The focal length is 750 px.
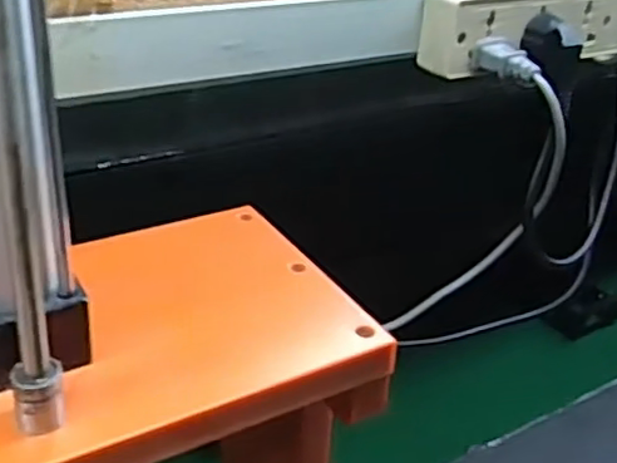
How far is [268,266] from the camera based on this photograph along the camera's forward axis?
32.7 centimetres

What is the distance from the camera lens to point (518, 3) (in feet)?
1.524

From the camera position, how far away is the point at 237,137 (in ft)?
5.110

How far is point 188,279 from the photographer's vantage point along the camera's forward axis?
0.313 metres

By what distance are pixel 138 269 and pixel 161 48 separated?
13.6cm

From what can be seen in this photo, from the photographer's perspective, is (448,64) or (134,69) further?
(448,64)

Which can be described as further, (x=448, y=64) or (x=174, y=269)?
(x=448, y=64)

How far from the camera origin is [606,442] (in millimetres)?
773

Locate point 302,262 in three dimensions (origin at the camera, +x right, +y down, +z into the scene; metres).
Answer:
(-0.003, 0.013, 0.330)

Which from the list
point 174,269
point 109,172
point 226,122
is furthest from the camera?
point 226,122

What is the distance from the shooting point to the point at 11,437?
0.239 meters

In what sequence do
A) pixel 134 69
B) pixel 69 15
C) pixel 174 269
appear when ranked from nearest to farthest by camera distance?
pixel 174 269 → pixel 69 15 → pixel 134 69

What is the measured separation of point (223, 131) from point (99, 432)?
1.314 meters

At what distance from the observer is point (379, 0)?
17.85 inches

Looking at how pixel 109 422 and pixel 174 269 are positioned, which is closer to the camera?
pixel 109 422

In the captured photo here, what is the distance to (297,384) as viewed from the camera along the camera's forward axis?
269 mm

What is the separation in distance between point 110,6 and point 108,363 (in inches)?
7.33

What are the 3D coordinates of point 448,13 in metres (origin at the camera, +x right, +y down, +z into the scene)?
(0.084, -0.132, 0.447)

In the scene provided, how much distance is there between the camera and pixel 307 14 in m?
0.431

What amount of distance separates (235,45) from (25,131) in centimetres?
20.6

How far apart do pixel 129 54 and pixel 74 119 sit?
1007mm

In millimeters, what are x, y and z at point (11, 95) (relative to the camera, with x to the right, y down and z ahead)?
(-87, -40, 216)

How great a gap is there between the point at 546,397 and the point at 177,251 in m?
0.706
